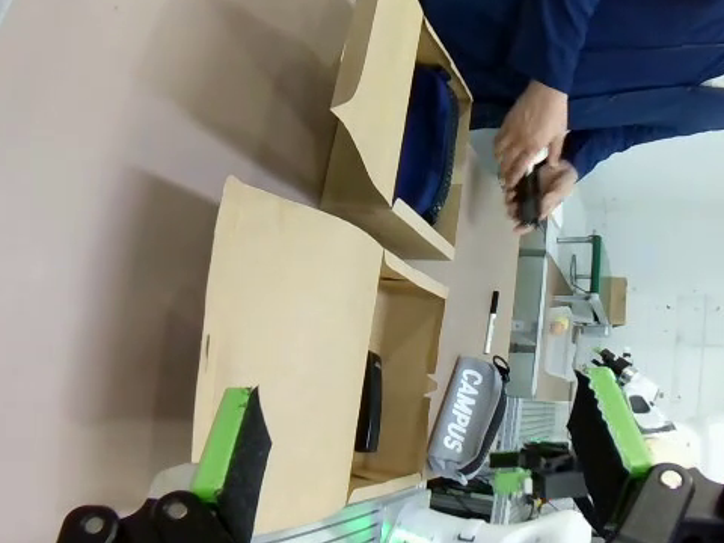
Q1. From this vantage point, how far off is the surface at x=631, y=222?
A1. 136.8 in

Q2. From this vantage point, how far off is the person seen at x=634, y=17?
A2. 26.4 in

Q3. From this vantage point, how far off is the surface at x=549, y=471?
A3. 20.6 in

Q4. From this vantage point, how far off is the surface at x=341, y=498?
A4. 17.8 in

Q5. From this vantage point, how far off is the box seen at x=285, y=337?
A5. 15.4 in

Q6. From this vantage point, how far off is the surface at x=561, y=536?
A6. 34.9 in

